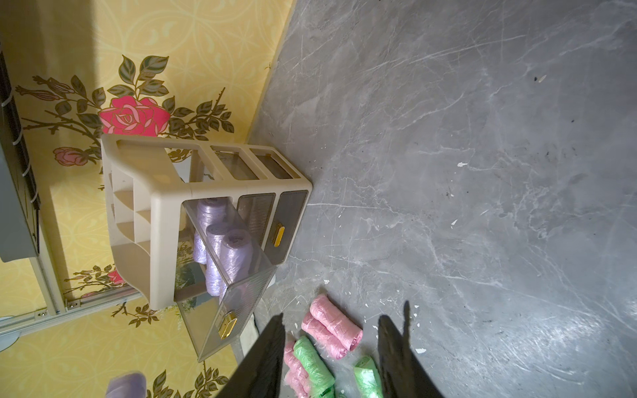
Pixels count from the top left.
(1) Depth to the spot at x=417, y=277, please. Give it in cm. No need to be exact.
Solution: The camera is 32 cm from the spot at x=417, y=277.
(2) Estimate depth: the spot at x=284, y=315. Give it in cm. No need to be exact.
Solution: It's about 56 cm away.
(3) For this photo, is the spot at x=268, y=350 or the drawer at x=241, y=299 closer to the camera?
Solution: That's the spot at x=268, y=350.
(4) How far back from the lens is the gold handle at x=228, y=324 (cm)? No need to be exact.
Solution: Looks like 28 cm.
(5) Depth of the spot at x=91, y=245 from the viewer (cm)? No need to be exact.
Solution: Depth: 62 cm.
(6) Which one is closer up, the spot at x=80, y=173 or the spot at x=148, y=246?
Solution: Should be the spot at x=148, y=246.
(7) Report the point-to-point distance between the drawer at x=241, y=299 and the gold handle at x=228, y=324. Give it in cm. No need to be exact.
Solution: Roughly 4 cm.
(8) Compute the depth of the spot at x=279, y=229 in camera coordinates. Give it in cm. No need to be exact.
Solution: 43 cm or so.
